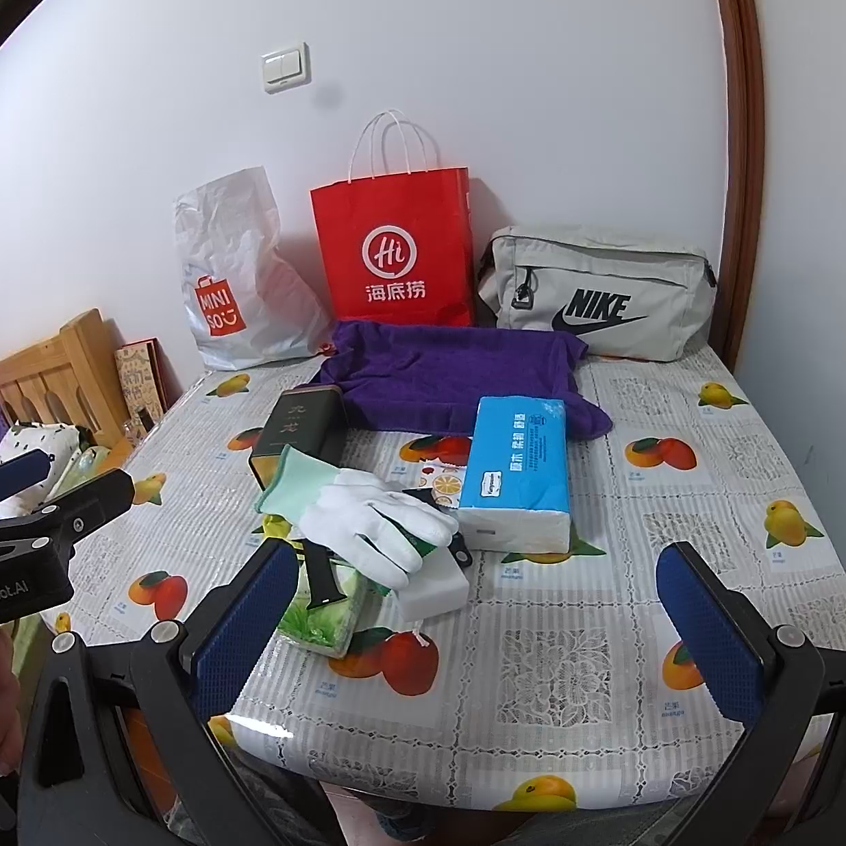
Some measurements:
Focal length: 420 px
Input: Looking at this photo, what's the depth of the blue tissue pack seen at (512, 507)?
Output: about 12.6 in
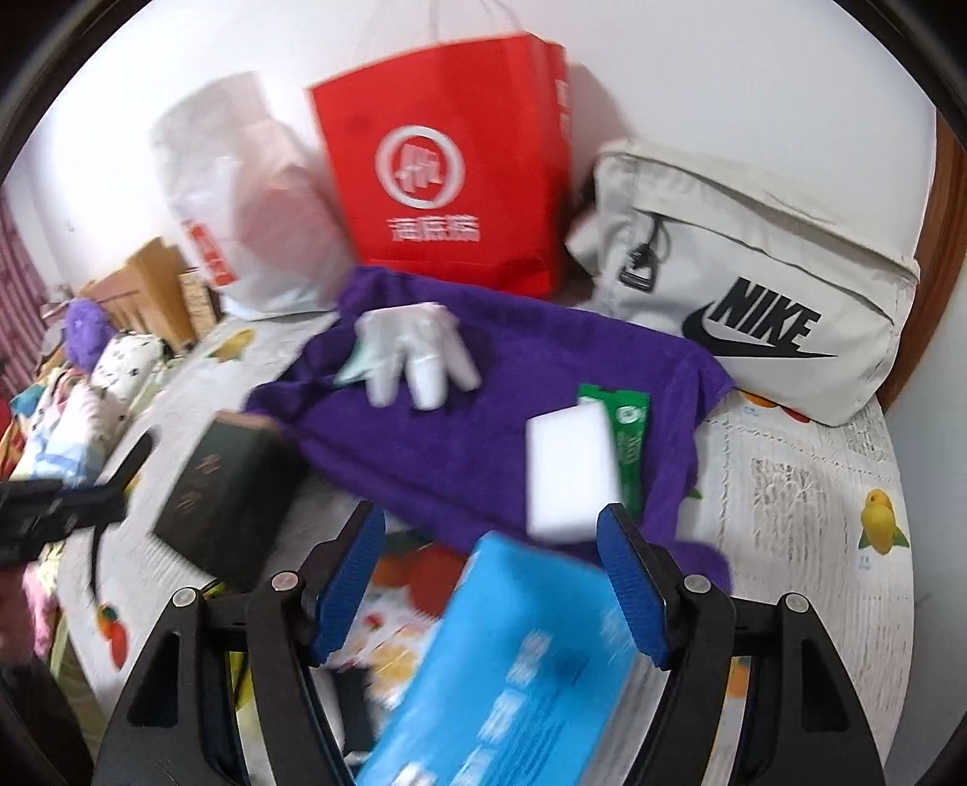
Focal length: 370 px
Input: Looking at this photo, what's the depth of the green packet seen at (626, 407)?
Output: about 10.8 in
